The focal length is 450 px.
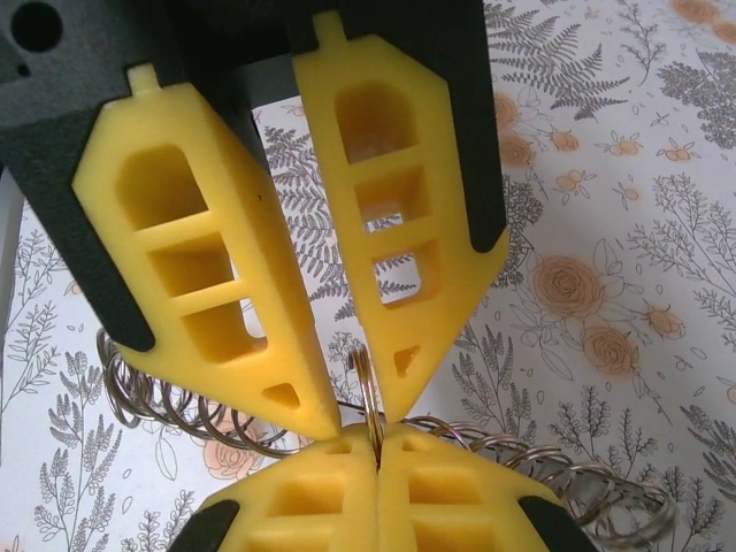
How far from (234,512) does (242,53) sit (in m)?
0.081

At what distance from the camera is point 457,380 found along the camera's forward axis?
0.759 feet

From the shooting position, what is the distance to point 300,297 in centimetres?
9.2

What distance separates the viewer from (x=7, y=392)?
0.736ft

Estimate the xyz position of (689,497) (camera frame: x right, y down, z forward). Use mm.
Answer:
(147, 103, 206)

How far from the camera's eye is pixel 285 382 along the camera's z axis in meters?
0.076

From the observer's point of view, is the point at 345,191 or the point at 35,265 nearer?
the point at 345,191

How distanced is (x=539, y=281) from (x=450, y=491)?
8.24 inches

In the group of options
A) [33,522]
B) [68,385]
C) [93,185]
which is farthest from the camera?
[68,385]

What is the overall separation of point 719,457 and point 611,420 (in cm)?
5.1

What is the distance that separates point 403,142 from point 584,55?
0.368 m

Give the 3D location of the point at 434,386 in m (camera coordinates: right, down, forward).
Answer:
(0.032, 0.057, 0.229)

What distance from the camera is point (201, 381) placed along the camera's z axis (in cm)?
7.2

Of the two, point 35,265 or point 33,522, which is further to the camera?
point 35,265

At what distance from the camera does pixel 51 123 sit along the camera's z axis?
5.8cm

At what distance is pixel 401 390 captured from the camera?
0.080m

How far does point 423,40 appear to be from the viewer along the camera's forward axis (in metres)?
0.060

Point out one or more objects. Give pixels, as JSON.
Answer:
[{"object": "keyring", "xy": [363, 373]}]
